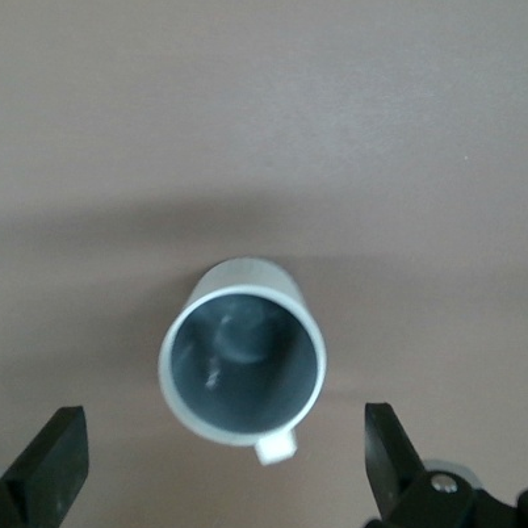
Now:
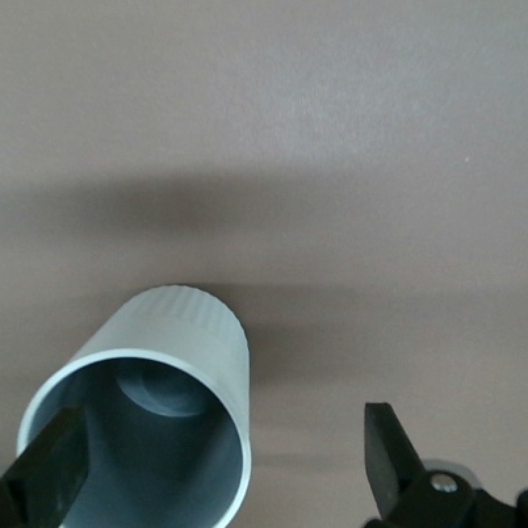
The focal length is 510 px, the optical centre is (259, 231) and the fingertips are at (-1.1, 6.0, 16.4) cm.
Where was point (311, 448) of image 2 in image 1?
[349, 385]
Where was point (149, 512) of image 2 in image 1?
[241, 419]
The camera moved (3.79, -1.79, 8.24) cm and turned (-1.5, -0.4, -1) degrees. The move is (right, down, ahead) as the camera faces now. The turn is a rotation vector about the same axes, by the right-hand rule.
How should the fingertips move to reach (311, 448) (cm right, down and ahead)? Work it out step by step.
In image 1: (349, 385)
Lens distortion: small
With the camera's turn undone = (349, 385) rotated by (1.5, 0.4, 1) degrees = (349, 372)
Parallax in y = 372 - 448 = -76 px
Pixels from centre = 372 - 231 = 141 px
Depth = (focal length × move down - pixels from centre × move ahead) / parallax = (510 × (-1.79) - 141 × 8.24) / (-76) = (-912.9 - 1161.84) / (-76) = -2074.74 / (-76) = 27.3 cm
Right of the camera = (x - centre x) × depth / focal length = (311 - 259) × 27.3 / 510 = 2.8 cm
Down from the camera = (y - centre y) × depth / focal length = (448 - 231) × 27.3 / 510 = 11.6 cm
From the fingertips = (right, down, depth) - fingertips = (2.8, 11.6, 27.3) - (-1.1, 6.0, 16.4) = (3.9, 5.6, 10.9) cm
Would closing now pinch that exact spot? no
